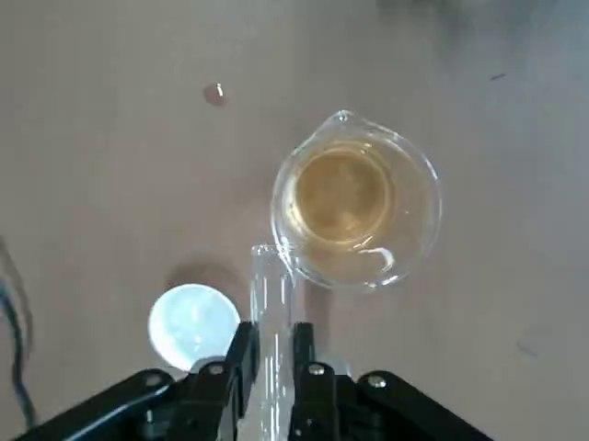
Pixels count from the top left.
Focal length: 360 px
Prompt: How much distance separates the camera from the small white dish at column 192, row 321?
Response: 10.2 inches

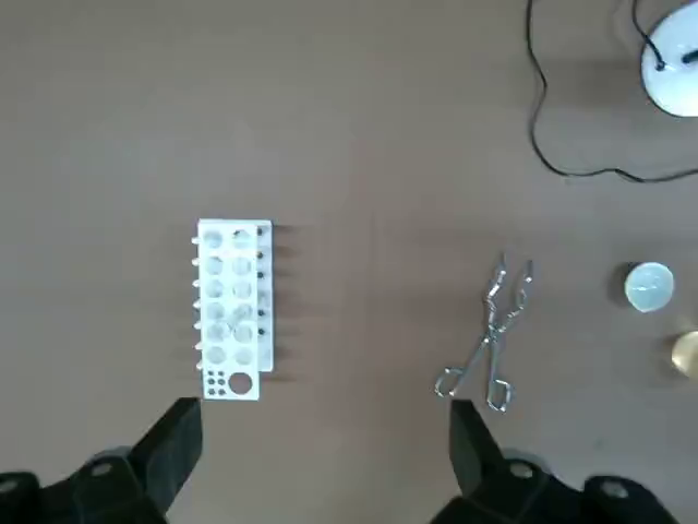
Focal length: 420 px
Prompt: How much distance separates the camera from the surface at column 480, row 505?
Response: 3.1 inches

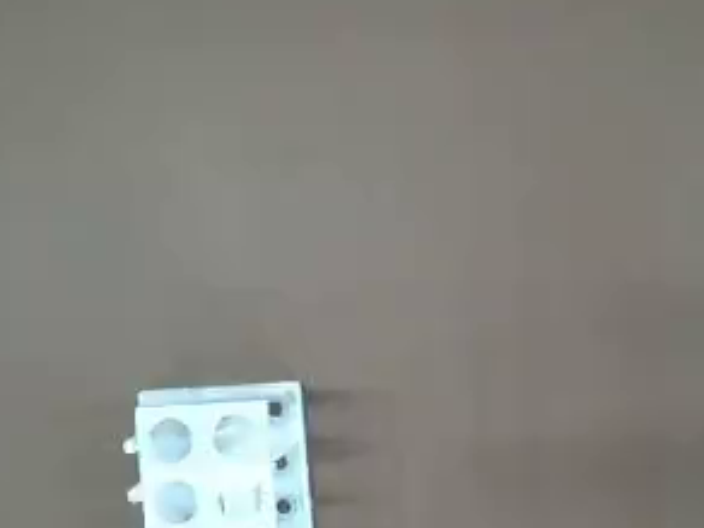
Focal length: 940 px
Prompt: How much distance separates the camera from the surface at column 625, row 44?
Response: 21.8 inches

